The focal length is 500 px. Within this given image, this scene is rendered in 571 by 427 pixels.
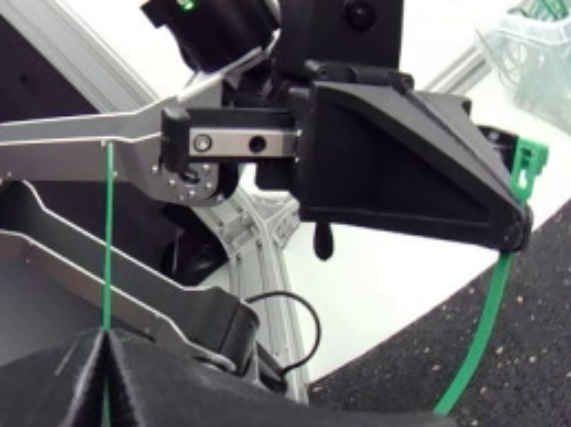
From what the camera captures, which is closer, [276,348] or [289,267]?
[276,348]

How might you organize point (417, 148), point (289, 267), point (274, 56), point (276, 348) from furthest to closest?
point (289, 267) → point (276, 348) → point (274, 56) → point (417, 148)

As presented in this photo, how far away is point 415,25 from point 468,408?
1.935 ft

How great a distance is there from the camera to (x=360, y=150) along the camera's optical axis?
167 millimetres

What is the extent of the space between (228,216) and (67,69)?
0.341 metres

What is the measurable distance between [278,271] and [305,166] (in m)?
0.542

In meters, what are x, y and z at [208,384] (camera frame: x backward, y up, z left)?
(-0.068, -0.024, 0.010)

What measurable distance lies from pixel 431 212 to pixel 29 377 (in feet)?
0.401

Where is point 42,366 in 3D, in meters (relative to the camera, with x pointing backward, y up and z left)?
(-0.070, -0.025, 0.037)

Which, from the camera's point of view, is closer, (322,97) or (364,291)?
(322,97)

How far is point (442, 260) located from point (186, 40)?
41.2 centimetres

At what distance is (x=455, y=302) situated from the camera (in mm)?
484

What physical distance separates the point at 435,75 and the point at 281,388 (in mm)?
564

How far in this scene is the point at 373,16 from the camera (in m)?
0.199

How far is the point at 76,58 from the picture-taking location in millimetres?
662

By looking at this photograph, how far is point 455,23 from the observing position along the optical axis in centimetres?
76.6

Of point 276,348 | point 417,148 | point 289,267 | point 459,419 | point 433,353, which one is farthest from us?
point 289,267

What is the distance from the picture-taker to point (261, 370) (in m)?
0.483

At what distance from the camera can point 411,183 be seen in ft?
0.518

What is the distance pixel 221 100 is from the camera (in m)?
0.253

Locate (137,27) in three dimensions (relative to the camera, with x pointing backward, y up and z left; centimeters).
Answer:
(-69.8, 28.4, 21.0)

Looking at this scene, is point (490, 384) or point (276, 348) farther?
point (276, 348)

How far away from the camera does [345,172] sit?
0.557 ft
